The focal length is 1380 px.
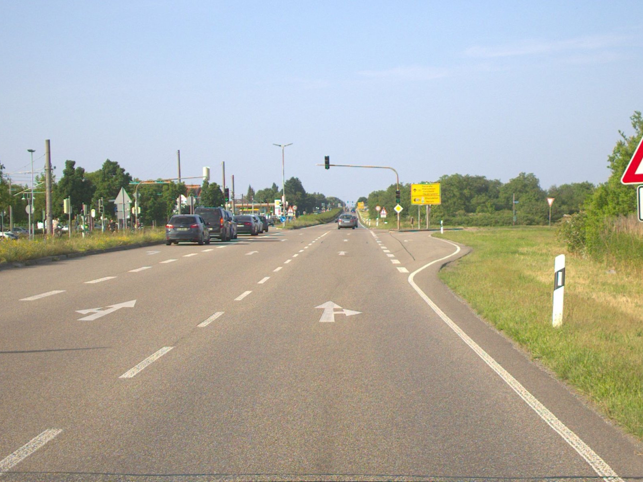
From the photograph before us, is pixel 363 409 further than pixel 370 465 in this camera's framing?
Yes

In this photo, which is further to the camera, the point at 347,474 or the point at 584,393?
the point at 584,393

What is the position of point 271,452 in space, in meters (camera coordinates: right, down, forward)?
(-0.32, 1.34, 8.78)

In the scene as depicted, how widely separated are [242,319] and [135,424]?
9389 mm

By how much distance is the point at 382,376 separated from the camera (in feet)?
41.9

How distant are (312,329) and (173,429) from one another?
8225mm

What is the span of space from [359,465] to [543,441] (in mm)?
1533

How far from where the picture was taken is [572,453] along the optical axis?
28.4 ft

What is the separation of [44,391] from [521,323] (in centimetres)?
775

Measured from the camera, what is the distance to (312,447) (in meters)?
8.95

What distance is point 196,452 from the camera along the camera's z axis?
28.7 ft

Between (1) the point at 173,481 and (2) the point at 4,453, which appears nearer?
(1) the point at 173,481

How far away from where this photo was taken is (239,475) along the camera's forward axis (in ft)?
26.2

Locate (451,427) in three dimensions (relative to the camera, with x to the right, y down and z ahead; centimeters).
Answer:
(93, 133, 987)

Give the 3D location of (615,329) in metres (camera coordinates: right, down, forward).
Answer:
(3.56, 1.07, 16.64)

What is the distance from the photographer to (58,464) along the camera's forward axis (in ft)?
27.1

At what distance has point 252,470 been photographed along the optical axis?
26.7 ft

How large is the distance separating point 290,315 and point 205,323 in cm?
189

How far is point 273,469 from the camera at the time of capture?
8.18 metres

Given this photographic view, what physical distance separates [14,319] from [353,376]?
7775mm

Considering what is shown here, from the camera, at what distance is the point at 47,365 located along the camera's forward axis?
13560mm

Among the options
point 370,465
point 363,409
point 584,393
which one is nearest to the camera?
point 370,465

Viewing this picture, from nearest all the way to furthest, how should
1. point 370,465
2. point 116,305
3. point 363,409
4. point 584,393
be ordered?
point 370,465, point 363,409, point 584,393, point 116,305
